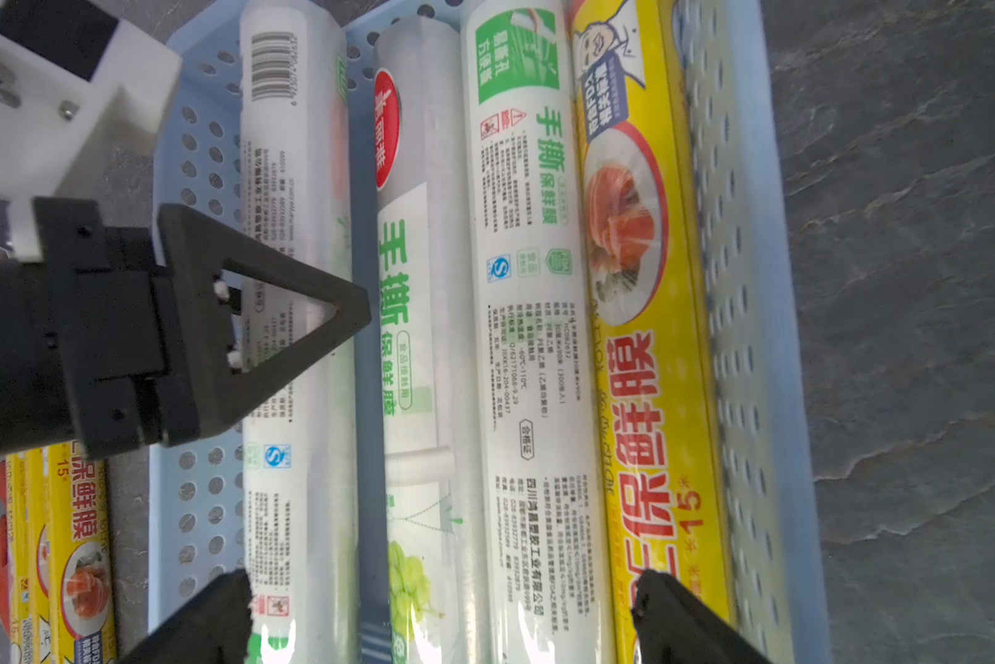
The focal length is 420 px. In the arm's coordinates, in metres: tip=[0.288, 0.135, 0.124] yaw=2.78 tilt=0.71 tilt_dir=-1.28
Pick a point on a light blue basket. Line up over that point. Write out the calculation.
Light blue basket: pixel (197, 511)
Spot straight below the gripper: (521, 529)
Gap right in the picture ≈ -0.168 m
Gap up in the picture ≈ -0.011 m (measured parallel to the ground, though from here the point appears above the landing spot)
Picture right, in the arm's axes = (cos(yaw), sin(yaw)) = (cos(2.78), sin(2.78)) = (-0.935, 0.354)
Picture up, in the arm's axes = (-sin(yaw), cos(yaw)) = (-0.354, -0.935)
Move = gap right * picture right + gap up * picture up = -0.168 * (-0.935, 0.354) + (-0.011) * (-0.354, -0.935) = (0.161, -0.049) m
Goal = tip + move = (0.288, 0.135) + (0.161, -0.049) = (0.449, 0.086) m
Length of the move = sqrt(0.161^2 + (-0.049)^2) = 0.168 m
Lined up before moving (within 0.02 m)? 0.168 >= 0.02, so no
